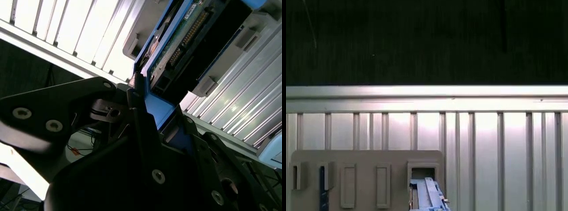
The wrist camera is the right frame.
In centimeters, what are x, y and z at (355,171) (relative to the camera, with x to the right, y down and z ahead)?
(-9.4, 8.6, 34.2)

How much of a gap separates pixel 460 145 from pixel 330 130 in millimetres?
181

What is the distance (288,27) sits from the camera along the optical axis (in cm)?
120.2

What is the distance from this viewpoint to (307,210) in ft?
1.113

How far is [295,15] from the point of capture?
120.9 cm

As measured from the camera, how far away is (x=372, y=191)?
343mm

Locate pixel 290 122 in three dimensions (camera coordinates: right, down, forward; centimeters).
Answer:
(-18.8, 2.3, 36.0)

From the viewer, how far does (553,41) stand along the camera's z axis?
122.9 centimetres

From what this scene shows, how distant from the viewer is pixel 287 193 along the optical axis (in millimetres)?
350

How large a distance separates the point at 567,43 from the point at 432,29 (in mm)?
603

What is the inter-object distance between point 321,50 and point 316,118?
93.1cm

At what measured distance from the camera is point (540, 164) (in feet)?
1.208

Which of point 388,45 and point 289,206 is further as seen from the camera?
point 388,45

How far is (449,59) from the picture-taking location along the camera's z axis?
3.945ft

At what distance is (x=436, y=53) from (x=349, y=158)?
918mm

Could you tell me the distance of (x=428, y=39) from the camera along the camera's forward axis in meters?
1.209

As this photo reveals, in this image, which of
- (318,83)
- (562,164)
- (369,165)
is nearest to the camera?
(369,165)

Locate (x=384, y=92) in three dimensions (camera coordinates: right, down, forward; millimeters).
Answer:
(-59, -17, 367)

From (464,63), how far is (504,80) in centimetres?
18.7

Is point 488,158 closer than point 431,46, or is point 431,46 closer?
point 488,158

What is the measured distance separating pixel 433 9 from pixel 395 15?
17.0 centimetres

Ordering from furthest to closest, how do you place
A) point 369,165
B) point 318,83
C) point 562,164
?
point 318,83
point 562,164
point 369,165

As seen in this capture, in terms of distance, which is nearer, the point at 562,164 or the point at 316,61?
the point at 562,164
